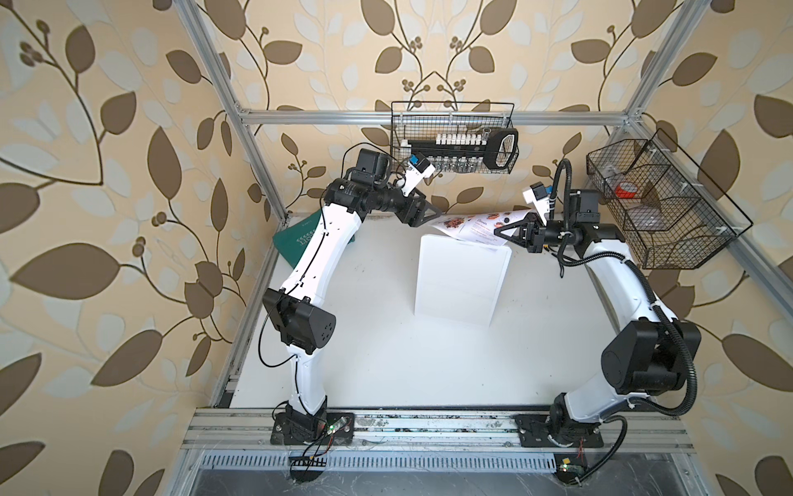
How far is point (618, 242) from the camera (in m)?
0.572
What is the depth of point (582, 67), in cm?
83.9
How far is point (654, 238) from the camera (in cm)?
86.0
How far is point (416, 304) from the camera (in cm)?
92.1
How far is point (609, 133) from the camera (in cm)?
98.9
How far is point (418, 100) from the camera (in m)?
0.909
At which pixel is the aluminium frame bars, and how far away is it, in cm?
(632, 117), 90.5 cm
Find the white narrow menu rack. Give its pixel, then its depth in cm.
(445, 268), 78.1 cm
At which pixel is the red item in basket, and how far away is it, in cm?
(623, 189), 82.1 cm
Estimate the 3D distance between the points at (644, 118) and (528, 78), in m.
0.371
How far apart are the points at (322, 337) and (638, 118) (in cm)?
105.7
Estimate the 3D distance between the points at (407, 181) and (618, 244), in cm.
43.0
